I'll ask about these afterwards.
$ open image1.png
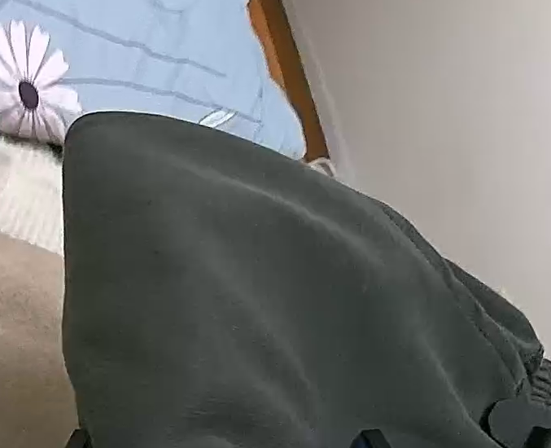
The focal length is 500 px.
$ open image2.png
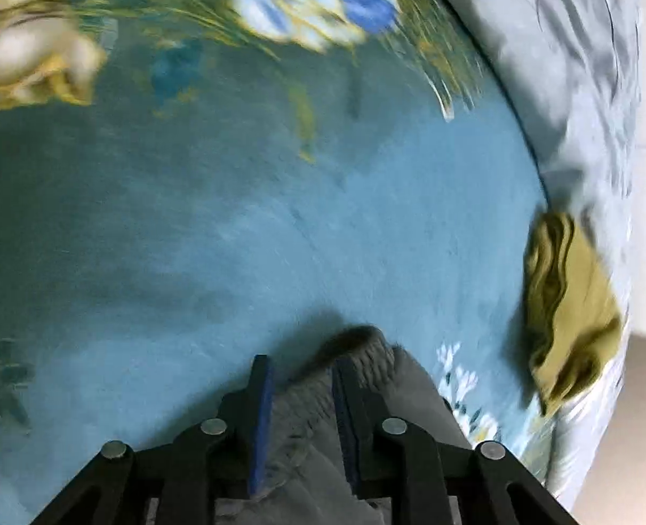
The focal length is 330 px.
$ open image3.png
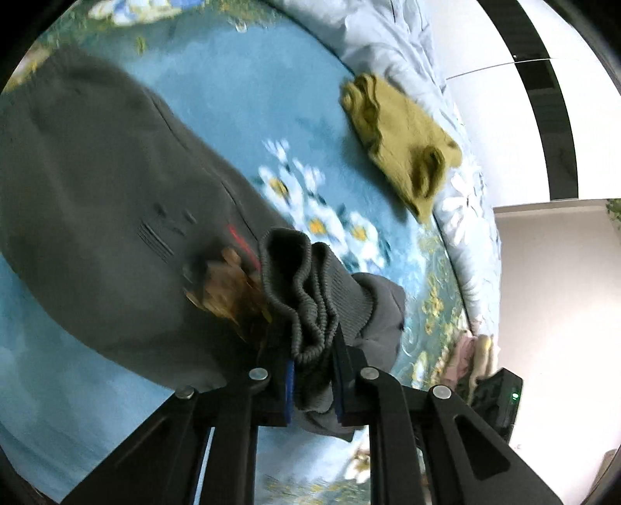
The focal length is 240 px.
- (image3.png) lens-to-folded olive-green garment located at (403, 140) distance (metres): 0.3
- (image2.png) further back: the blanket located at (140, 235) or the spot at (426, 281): spot at (426, 281)
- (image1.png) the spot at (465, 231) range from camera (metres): 1.6
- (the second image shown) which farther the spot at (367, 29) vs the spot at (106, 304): spot at (367, 29)
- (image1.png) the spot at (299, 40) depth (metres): 2.1
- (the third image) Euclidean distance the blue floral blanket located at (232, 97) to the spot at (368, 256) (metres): 0.3
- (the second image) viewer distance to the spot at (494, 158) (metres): 0.3
